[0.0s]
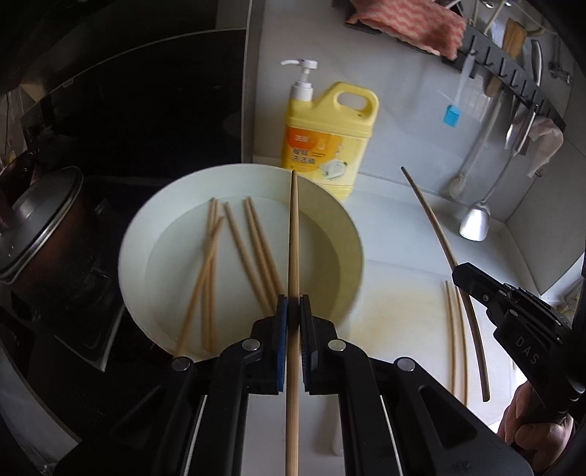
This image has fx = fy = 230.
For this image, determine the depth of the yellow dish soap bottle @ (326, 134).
30.5 centimetres
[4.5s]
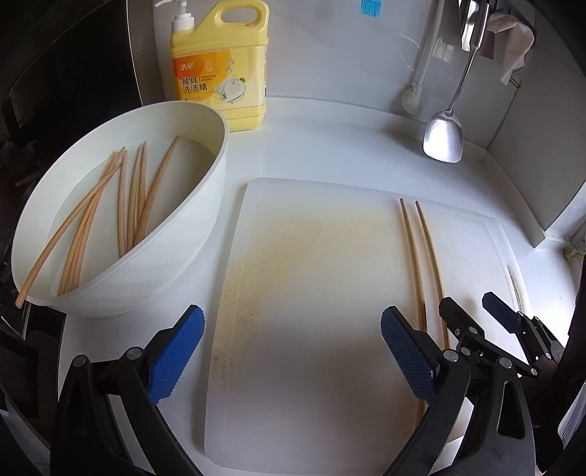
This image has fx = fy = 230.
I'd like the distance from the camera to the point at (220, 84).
23.9 centimetres
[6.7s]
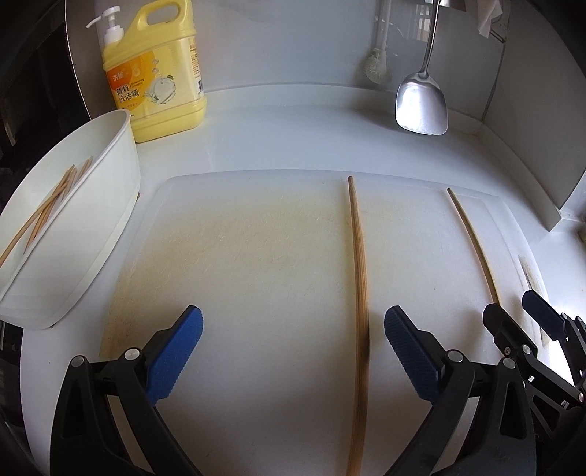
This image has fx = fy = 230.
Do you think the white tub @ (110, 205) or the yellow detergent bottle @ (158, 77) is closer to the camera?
the white tub
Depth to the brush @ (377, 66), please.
24.5 centimetres
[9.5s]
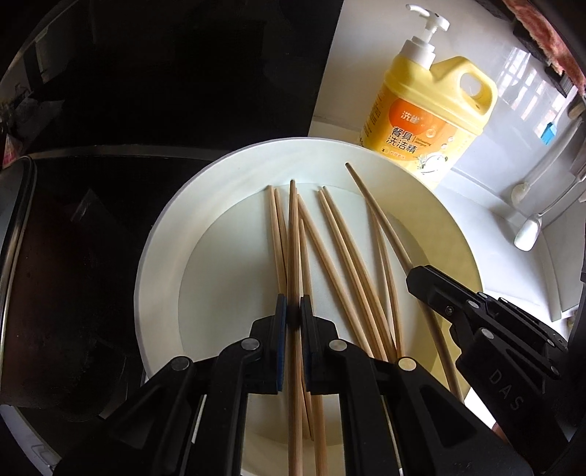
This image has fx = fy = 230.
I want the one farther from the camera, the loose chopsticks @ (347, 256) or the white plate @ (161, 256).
the loose chopsticks
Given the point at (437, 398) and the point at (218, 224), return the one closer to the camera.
the point at (437, 398)
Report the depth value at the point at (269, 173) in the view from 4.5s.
26.1 centimetres
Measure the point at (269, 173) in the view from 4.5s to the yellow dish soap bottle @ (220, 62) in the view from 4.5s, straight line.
17.4 centimetres
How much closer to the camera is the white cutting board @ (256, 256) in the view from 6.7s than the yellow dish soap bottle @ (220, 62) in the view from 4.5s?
7.2 centimetres
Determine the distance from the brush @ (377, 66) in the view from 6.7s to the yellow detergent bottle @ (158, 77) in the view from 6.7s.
31.4 centimetres
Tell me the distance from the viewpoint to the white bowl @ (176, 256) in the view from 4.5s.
14.6 centimetres
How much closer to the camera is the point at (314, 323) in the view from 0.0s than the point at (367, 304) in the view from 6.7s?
2.7 centimetres
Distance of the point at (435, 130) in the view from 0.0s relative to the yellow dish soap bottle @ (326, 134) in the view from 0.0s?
24.3 centimetres
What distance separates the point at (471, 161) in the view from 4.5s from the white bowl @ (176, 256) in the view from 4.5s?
58.6 centimetres
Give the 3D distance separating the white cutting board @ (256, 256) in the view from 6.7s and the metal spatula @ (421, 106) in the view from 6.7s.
30.7 centimetres
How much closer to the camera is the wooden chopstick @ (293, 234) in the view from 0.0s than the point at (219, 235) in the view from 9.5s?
3.7 centimetres
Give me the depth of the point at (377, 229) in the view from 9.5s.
22.7 centimetres
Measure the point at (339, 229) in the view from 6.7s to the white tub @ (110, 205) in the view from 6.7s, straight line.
17.5 centimetres
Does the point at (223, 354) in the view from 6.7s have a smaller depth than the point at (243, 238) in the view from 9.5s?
yes
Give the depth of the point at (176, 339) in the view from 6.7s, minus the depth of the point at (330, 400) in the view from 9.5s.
-7.1 centimetres
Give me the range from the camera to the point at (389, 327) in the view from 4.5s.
10.0 centimetres
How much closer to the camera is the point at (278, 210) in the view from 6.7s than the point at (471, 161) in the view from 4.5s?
21.4 centimetres
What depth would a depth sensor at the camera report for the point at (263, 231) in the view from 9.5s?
20.7 centimetres
